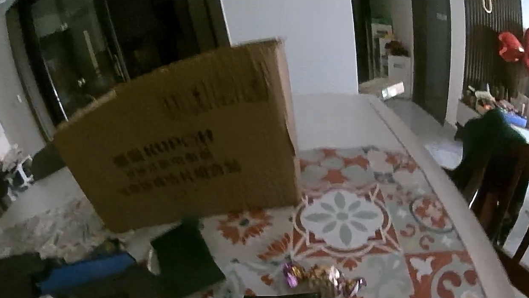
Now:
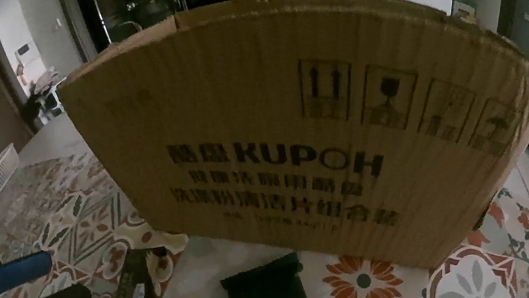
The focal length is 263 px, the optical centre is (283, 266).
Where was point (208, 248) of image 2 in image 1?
[146, 233]
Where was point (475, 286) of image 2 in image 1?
[338, 206]
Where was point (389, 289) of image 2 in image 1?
[263, 222]
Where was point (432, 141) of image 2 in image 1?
[227, 109]
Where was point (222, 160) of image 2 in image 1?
[140, 159]
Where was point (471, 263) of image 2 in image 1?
[333, 194]
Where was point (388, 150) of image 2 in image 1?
[210, 124]
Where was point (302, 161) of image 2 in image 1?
[176, 146]
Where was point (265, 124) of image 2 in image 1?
[154, 132]
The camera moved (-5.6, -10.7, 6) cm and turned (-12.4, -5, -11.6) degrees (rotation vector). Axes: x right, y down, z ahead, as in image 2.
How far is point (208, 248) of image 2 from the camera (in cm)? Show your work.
Match in image 1: (146, 233)
Lens distortion: too large to triangulate
Estimated depth ≈ 19.5 cm
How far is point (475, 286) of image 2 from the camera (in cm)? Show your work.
Match in image 1: (338, 206)
Lens distortion: too large to triangulate
Estimated depth ≈ 15.6 cm
